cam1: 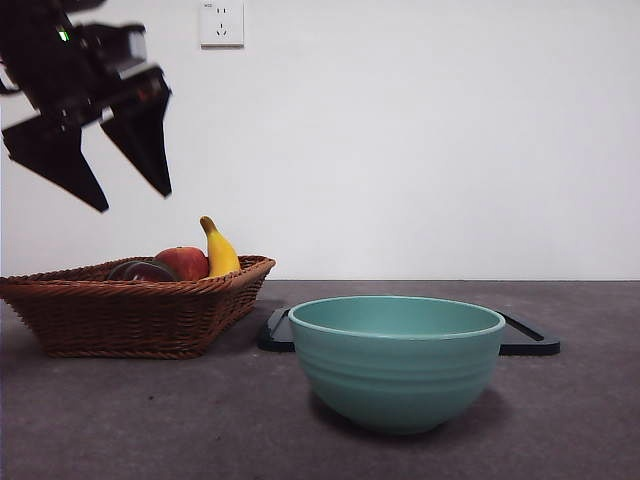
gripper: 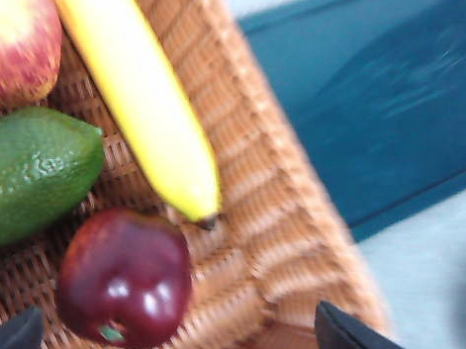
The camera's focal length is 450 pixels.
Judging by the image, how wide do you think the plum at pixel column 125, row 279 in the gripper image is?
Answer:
0.059 metres
